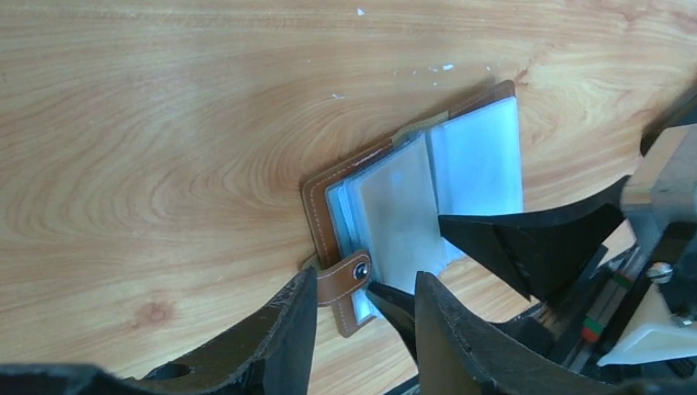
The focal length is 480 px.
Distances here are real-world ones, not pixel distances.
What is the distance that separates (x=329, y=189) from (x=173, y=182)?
0.072m

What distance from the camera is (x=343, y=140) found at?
0.238 meters

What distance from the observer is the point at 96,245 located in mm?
177

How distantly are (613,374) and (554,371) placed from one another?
121 millimetres

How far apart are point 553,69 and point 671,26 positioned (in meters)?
0.217

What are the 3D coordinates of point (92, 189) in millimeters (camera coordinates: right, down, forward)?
(-91, -3, 172)

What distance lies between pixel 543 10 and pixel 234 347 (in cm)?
31.4

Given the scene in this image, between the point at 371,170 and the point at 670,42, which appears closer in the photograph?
the point at 371,170

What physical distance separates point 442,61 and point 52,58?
0.187 metres

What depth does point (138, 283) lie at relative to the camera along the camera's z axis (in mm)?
191

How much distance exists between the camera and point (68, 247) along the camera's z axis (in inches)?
6.77

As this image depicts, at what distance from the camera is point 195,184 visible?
0.196 meters

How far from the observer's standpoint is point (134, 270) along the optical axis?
18.8 cm

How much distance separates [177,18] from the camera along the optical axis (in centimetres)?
17.6

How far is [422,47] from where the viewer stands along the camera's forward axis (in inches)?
10.03

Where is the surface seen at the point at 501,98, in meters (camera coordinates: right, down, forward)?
(0.093, -0.061, 0.289)

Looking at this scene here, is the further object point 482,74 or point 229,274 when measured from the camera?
point 482,74

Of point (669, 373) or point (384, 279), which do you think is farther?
point (384, 279)

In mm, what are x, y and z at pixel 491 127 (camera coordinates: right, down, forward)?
(87, -42, 286)

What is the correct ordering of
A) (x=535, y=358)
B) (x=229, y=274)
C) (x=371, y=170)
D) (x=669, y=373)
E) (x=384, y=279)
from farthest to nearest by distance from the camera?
(x=384, y=279)
(x=371, y=170)
(x=229, y=274)
(x=669, y=373)
(x=535, y=358)

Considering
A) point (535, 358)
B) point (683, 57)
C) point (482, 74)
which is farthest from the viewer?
point (683, 57)

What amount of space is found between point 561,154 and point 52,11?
13.87 inches

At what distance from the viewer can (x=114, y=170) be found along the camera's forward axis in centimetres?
17.5
